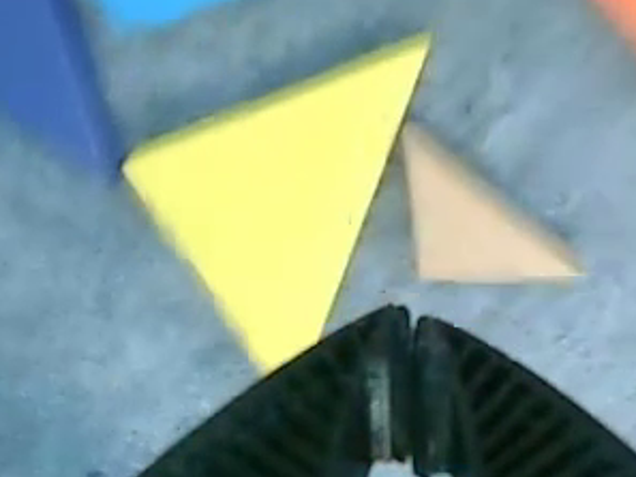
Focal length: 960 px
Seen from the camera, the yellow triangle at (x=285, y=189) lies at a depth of twenty centimetres.
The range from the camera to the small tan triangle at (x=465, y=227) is nineteen centimetres.
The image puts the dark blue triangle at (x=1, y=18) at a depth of nineteen centimetres.
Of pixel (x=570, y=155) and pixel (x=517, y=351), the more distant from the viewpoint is pixel (x=517, y=351).
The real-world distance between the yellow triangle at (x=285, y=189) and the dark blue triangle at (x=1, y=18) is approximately six centimetres.
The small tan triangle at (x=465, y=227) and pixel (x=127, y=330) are nine centimetres apart.
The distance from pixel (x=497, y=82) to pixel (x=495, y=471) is ten centimetres.
